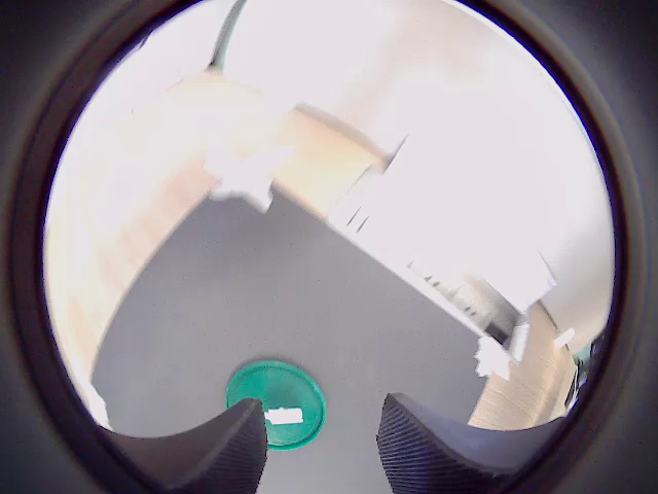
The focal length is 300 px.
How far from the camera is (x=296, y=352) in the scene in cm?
23.8

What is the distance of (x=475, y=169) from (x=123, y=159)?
18.47 inches

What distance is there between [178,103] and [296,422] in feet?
1.55

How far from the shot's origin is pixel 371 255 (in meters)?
0.30

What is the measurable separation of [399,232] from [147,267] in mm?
326

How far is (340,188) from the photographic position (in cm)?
32.7

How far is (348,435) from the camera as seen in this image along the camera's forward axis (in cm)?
21.0

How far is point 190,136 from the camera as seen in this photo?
0.31m

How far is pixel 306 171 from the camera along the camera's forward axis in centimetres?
32.5

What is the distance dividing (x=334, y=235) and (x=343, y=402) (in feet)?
0.55

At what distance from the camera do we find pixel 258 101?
0.37 meters

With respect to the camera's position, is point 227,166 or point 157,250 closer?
point 157,250

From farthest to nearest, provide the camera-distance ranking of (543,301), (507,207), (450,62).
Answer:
1. (543,301)
2. (507,207)
3. (450,62)

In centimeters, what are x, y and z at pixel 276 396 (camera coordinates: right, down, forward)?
(-4.7, 11.8, 21.1)

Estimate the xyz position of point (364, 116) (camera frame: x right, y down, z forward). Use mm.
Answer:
(40, -172, 321)

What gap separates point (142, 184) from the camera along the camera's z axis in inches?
10.18

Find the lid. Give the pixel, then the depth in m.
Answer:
(257, 390), 0.210 m
